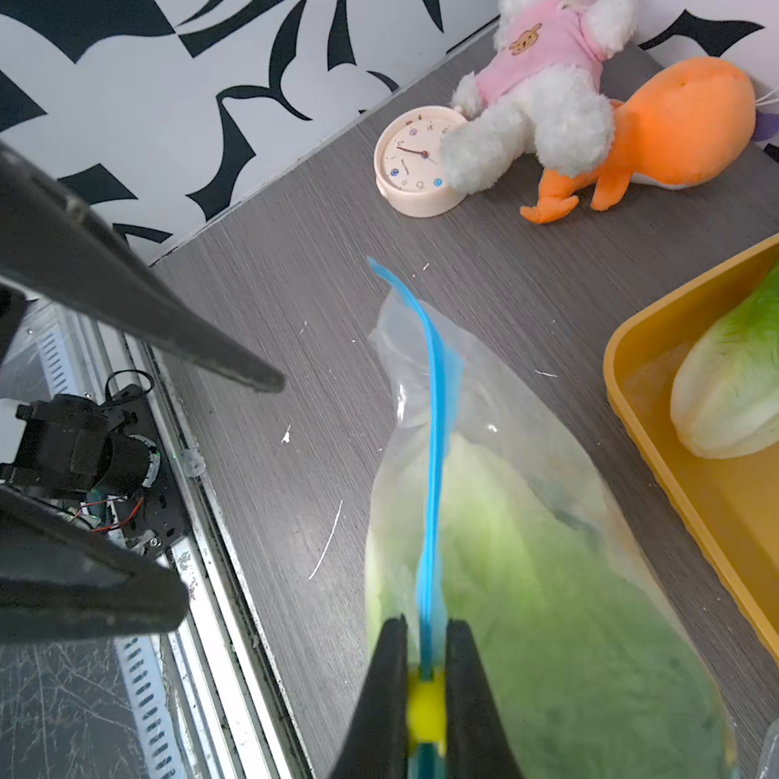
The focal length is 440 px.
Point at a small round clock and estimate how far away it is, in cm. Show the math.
Position in the image: (409, 176)
Opposite edges: (417, 217), (421, 108)
Span in the image = √((421 − 417)² + (217 − 108)²) = 109 px
Physical span ≈ 13.1 cm
Distance = focal length × physical span ÷ span in the image = 440 × 13.1 ÷ 109 = 52.9 cm
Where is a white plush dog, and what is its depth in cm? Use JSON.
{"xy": [535, 106], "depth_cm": 44.1}
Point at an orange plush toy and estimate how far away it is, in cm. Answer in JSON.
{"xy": [687, 120], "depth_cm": 39.7}
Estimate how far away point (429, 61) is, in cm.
66.5
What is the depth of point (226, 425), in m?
0.508
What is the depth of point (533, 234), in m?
0.498
